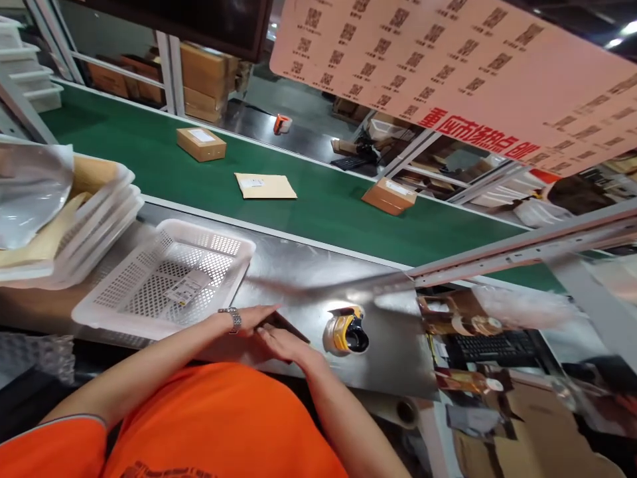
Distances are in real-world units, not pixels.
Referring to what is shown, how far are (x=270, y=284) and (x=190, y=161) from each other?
952mm

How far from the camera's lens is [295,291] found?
0.773 meters

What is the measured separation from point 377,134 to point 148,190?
6.197 ft

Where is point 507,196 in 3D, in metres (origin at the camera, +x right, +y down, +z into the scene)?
(1.509, -0.469, 2.092)

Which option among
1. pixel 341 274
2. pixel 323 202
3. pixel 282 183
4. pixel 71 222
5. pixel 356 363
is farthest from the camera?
pixel 323 202

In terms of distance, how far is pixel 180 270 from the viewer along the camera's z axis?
618mm

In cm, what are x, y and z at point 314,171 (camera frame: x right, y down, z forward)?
(-3.3, -57.1, 135.1)

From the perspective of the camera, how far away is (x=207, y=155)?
37.87 inches

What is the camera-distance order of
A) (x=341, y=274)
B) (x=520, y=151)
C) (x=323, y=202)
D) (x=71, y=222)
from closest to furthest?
(x=71, y=222), (x=520, y=151), (x=341, y=274), (x=323, y=202)

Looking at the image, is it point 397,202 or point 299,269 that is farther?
point 397,202

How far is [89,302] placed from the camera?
391mm

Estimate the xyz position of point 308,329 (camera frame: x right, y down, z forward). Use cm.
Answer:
(-3.9, 39.2, 70.3)

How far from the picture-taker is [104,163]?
1.337ft

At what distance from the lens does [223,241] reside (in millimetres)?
686

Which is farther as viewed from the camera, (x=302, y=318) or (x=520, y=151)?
(x=302, y=318)

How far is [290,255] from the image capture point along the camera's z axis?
85.1cm

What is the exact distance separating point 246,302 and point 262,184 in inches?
28.58

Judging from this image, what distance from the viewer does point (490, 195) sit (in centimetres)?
201.3

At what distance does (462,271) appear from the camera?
3.110 ft

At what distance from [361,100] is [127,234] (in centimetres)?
83.3

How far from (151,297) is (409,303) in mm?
982

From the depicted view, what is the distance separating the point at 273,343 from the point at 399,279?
752 millimetres

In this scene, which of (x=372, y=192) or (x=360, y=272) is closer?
(x=360, y=272)
